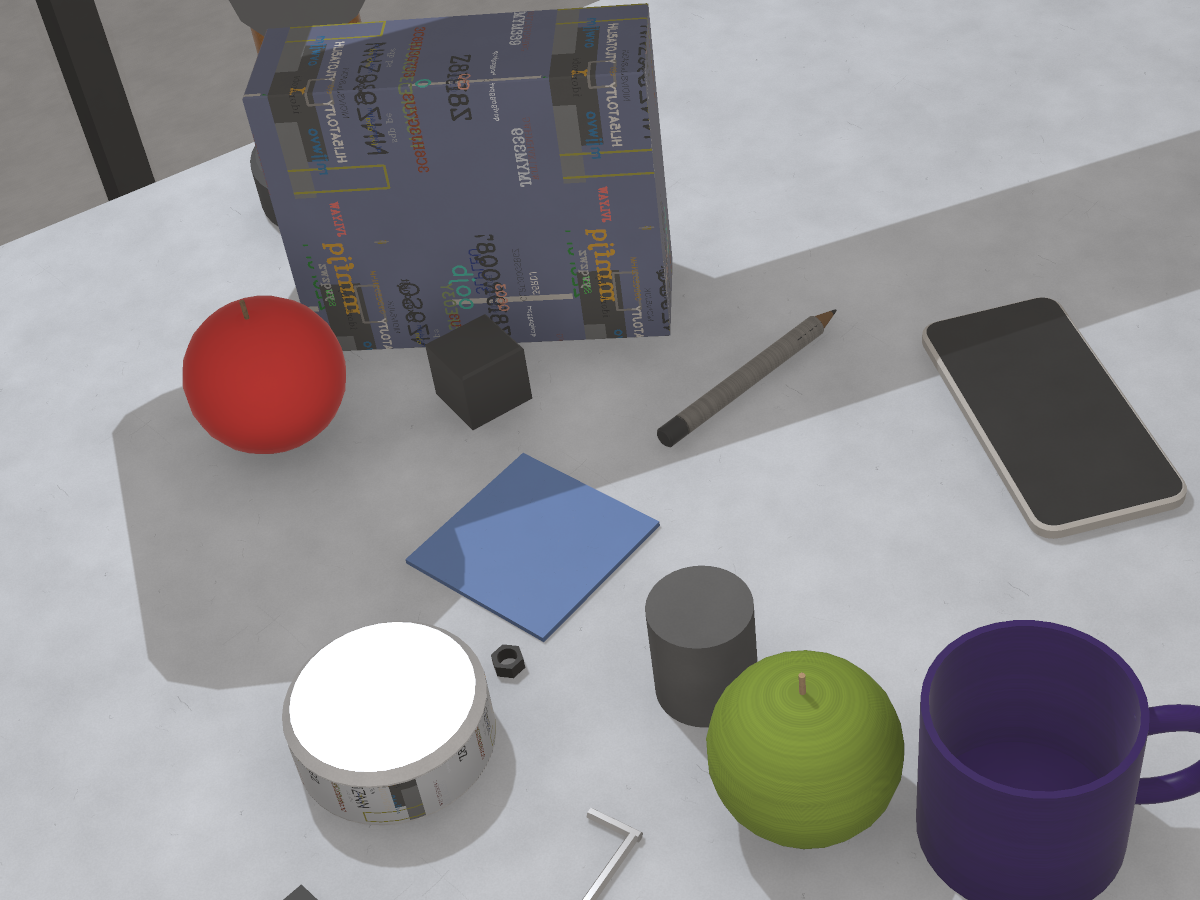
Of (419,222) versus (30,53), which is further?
(30,53)

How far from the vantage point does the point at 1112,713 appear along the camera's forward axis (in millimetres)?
657

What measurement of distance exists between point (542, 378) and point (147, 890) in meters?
0.329

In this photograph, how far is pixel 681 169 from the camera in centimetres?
102.0

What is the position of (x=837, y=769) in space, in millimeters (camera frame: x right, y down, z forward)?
(87, 117, 639)

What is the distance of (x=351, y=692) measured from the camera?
2.359 ft

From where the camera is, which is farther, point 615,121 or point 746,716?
point 615,121

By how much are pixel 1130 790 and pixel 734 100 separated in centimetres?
56.6

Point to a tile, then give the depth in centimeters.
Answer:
(533, 545), 81.2 centimeters

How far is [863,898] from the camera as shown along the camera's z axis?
0.666 meters

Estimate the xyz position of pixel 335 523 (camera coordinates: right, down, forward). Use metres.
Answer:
(-0.127, 0.035, 0.840)

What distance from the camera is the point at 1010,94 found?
1.040 metres

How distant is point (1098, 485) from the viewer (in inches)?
31.31

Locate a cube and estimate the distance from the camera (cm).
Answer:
(479, 371), 85.6 cm

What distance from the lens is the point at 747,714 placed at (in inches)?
25.73

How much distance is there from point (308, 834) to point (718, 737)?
17.8cm

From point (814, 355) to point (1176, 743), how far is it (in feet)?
0.918

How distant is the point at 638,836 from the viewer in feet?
2.269

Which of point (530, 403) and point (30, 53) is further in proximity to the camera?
point (30, 53)
